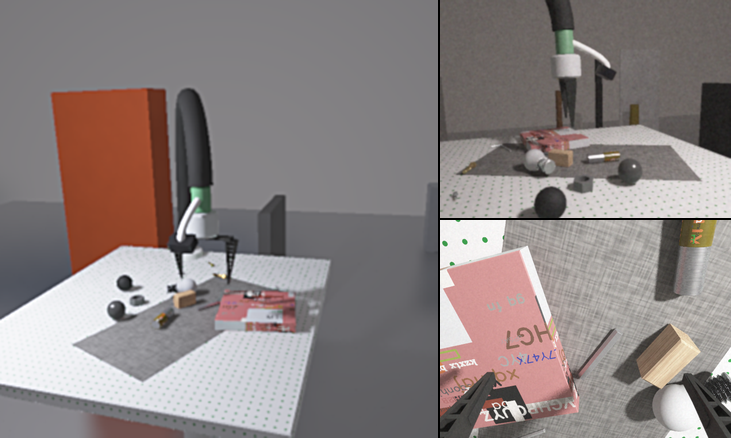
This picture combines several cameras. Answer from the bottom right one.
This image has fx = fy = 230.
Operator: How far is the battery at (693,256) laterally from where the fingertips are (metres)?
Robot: 0.070 m to the right
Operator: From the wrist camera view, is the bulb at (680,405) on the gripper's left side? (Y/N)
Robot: N
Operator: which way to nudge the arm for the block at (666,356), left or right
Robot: Right
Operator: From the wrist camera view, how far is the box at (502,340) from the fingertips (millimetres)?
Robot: 90 mm
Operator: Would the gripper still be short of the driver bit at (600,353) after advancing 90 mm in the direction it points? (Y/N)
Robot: N
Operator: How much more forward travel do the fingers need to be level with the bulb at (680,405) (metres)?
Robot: 0.040 m
